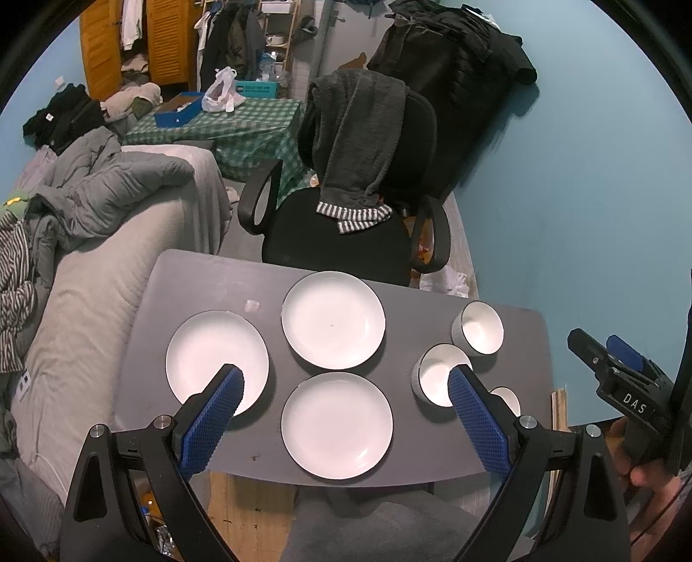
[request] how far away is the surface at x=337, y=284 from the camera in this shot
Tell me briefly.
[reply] 490 millimeters.
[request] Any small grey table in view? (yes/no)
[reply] yes
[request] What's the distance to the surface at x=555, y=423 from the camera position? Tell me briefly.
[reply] The camera is 444 millimeters from the surface at x=555, y=423.
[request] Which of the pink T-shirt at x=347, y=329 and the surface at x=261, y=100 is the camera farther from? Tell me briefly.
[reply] This photo doesn't show any pink T-shirt.
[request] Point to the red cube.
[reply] I can't spot any red cube.
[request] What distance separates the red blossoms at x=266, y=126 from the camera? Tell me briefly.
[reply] This photo doesn't show any red blossoms.
